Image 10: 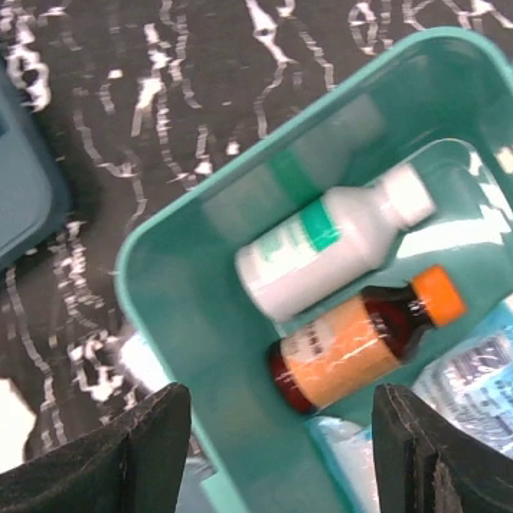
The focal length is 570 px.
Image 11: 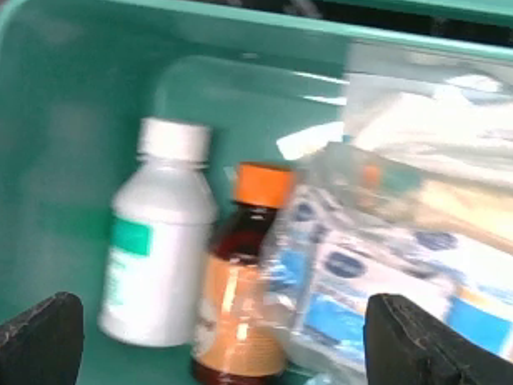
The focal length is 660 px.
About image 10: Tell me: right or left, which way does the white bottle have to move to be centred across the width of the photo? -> Left.
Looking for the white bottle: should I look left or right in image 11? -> Left.
